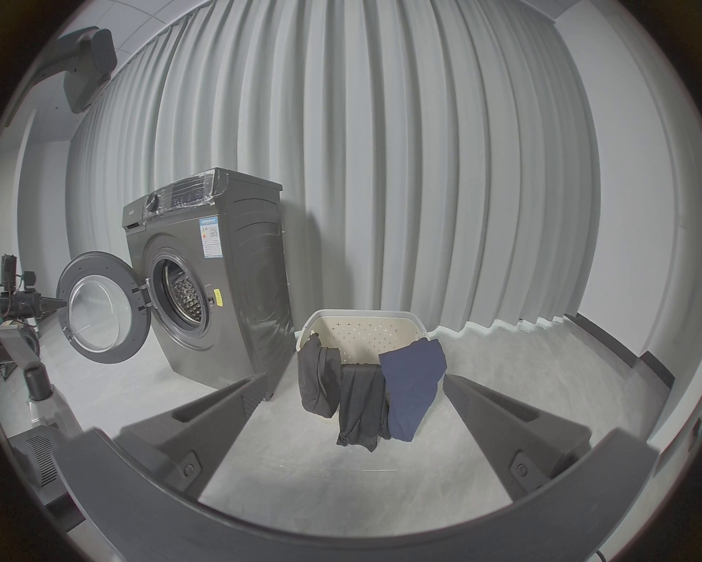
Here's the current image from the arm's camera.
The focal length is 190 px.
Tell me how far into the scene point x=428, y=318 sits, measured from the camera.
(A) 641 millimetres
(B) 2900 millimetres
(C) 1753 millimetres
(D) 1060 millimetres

D

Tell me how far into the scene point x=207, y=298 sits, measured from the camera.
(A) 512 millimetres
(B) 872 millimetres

A

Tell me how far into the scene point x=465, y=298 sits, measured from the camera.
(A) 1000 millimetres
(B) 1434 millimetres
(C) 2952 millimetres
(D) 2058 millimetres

A

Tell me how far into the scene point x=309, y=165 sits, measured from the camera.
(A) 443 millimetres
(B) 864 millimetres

B

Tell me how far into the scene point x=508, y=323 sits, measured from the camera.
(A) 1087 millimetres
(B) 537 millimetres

A

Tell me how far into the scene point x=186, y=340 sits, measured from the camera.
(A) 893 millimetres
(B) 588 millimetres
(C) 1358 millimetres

B

